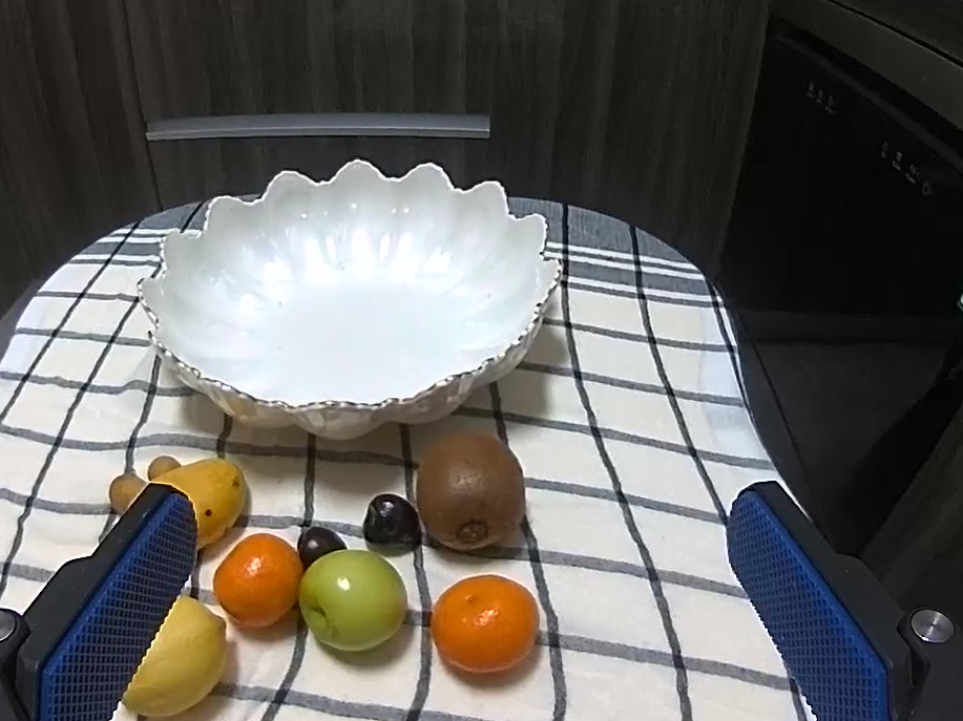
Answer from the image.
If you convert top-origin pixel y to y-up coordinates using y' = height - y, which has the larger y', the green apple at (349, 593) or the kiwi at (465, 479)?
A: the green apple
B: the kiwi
B
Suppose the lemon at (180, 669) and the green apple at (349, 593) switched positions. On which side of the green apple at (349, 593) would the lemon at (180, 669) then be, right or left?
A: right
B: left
A
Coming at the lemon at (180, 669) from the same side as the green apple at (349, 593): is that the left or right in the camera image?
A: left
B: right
B
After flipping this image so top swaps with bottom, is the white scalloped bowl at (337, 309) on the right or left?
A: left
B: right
A
